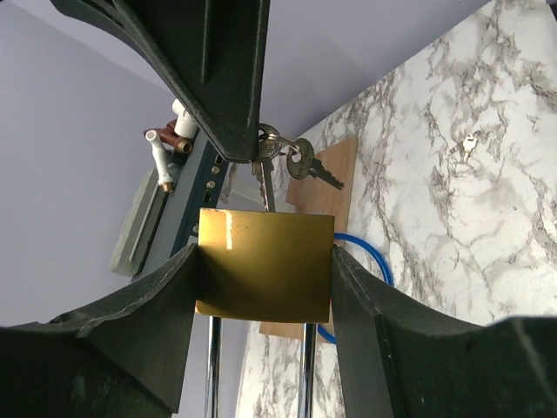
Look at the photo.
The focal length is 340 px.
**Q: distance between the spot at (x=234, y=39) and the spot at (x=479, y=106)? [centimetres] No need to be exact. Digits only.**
54

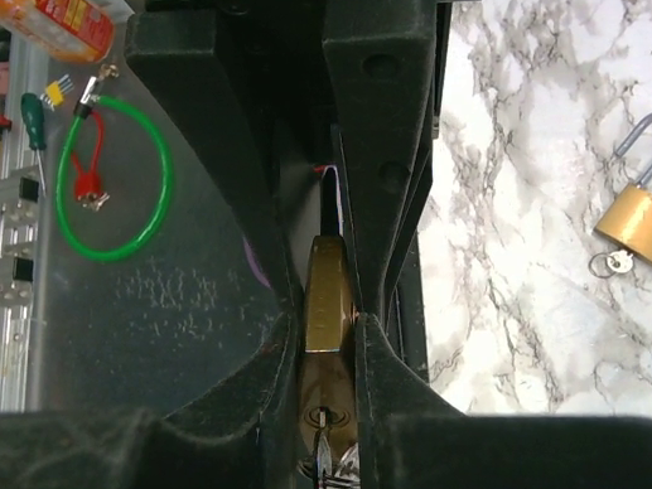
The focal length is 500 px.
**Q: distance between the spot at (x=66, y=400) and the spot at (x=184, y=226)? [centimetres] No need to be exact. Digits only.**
27

